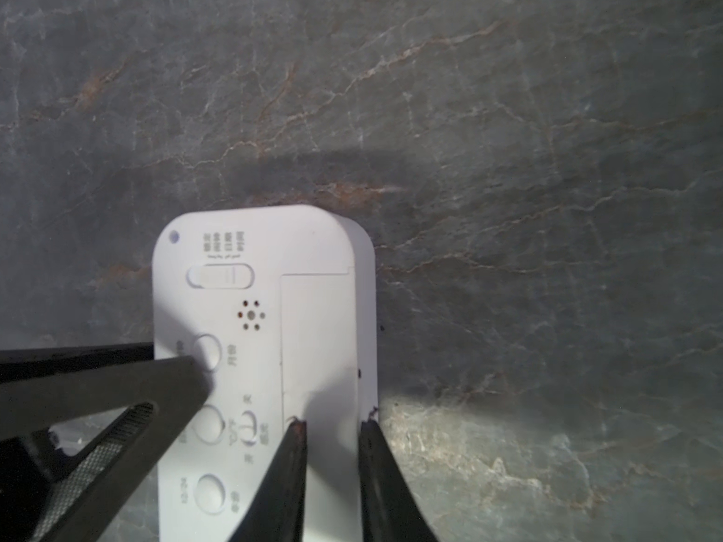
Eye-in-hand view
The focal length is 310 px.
Gripper aimed at the slide switch, within 30 millimetres? True or false?
False

Along the gripper's pointing direction, how far is the fingertip plane from the buttons? Give it in mm.
18

In image terms, is the buttons left of the end effector? True or false?
True

Gripper vs the buttons in the camera picture: move up or move down to point straight at it?
up

Tell me how much farther the gripper must advance to line up with the slide switch. Give it in mm.
27

